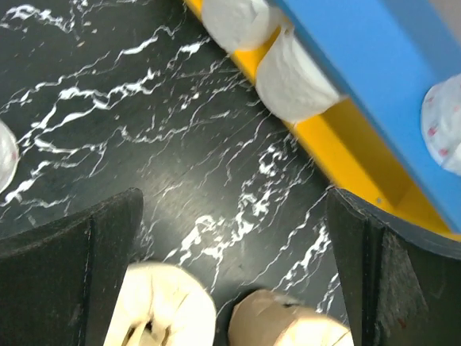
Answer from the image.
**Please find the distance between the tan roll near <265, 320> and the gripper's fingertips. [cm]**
21.5 cm.

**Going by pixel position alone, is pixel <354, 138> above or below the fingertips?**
Above.

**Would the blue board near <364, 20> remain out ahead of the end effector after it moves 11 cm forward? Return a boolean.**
True

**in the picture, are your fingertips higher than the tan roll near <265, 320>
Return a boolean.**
True.

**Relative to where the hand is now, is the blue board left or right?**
Right.

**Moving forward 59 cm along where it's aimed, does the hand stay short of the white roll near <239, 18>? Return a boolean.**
False

